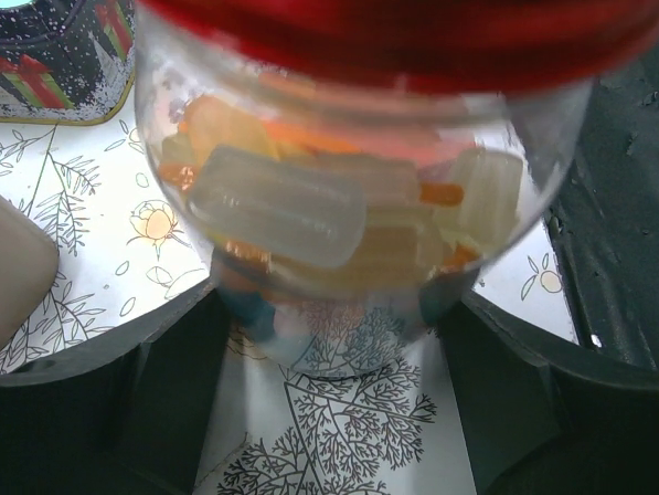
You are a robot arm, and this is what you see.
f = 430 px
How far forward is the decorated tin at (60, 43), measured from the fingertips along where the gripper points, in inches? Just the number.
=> 2.8
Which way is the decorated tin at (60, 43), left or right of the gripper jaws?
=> left
